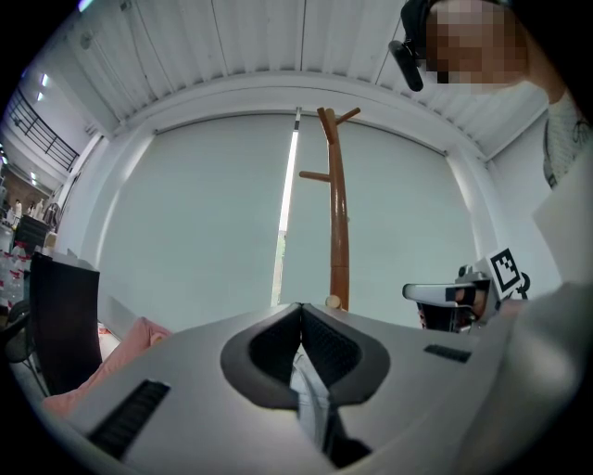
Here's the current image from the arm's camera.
Where along the depth axis is the bright vertical slit seen at 285,213, counting from the camera in cm? Reply in plain English. I'd estimate 73.4 centimeters.
I'm trying to tell which is farther from the camera, point 258,196 or point 298,295. Reply in plain English. That would be point 258,196.
How much distance separates the camera from point 203,282 in cm? Reply in plain English. 61.3 centimeters from the camera.
How far away does point 258,207 sit from the point where this was shot in cm? Reply in plain English. That's 74.3 centimeters.
For this image, is point 208,140 less than 200 centimeters away from the camera? Yes.
Judging from the image, how far is point 258,196 from the bright vertical slit seen at 285,213 in cm? Reply in plain English. approx 19.4 centimeters
